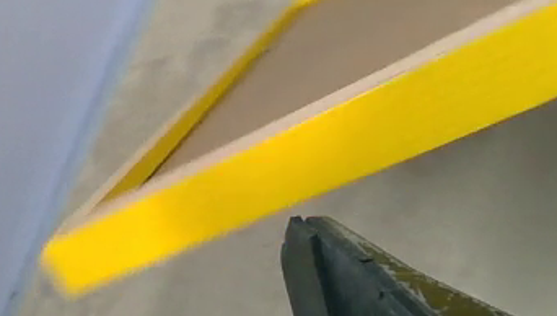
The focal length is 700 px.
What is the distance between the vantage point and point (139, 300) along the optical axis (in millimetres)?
535

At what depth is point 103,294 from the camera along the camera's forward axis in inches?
21.82

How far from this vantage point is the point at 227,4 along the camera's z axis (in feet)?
1.847

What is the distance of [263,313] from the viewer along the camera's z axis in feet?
1.583

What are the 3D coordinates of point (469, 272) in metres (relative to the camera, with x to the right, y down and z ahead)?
(0.104, 0.064, 0.426)

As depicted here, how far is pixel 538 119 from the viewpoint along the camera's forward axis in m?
0.428

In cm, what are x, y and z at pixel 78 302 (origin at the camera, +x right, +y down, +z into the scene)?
(-16.5, 12.0, 56.6)

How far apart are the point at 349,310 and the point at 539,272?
1.022 feet

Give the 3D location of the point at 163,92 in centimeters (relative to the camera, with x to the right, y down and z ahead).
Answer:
(-9.6, -5.5, 57.4)

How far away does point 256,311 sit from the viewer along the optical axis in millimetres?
485

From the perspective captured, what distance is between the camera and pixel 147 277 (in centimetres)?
53.7

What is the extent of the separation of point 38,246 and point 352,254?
0.535 meters

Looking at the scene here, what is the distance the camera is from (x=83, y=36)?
0.600 metres

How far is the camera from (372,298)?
0.115m

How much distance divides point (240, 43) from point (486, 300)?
254 millimetres
